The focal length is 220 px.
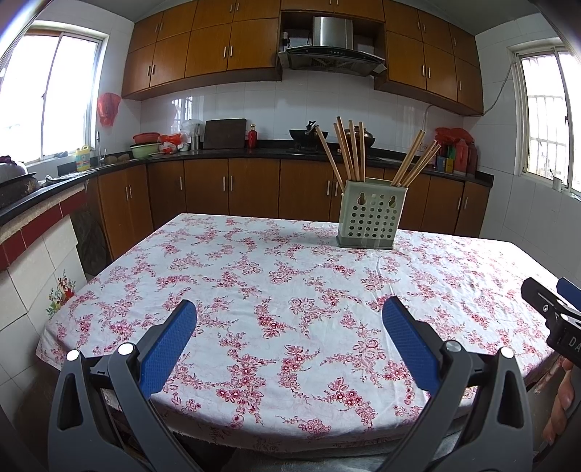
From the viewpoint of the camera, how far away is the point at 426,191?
5.031ft

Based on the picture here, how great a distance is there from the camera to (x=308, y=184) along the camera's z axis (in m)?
1.591

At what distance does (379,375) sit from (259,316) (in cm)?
16.4

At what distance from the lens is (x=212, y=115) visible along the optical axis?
1.942 m

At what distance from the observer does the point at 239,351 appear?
0.713 ft

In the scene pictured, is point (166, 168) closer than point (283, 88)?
Yes

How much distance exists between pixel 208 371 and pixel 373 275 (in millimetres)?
305

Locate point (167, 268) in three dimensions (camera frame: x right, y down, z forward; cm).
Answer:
(-21.6, 5.7, 35.3)

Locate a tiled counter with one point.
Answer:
(33,232)

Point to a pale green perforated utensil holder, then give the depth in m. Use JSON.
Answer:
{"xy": [368, 215], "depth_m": 0.446}

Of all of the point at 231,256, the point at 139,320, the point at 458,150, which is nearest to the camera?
the point at 139,320

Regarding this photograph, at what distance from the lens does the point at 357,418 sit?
0.476 feet

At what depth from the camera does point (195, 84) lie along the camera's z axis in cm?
168.9

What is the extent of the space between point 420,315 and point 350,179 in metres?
0.276

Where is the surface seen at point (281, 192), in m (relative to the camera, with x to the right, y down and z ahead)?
(-0.064, -0.318, 1.626)

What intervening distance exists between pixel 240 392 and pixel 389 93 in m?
2.450

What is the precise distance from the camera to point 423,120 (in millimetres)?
1803

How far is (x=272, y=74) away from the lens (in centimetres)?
160.1

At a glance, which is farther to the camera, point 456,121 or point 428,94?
point 456,121
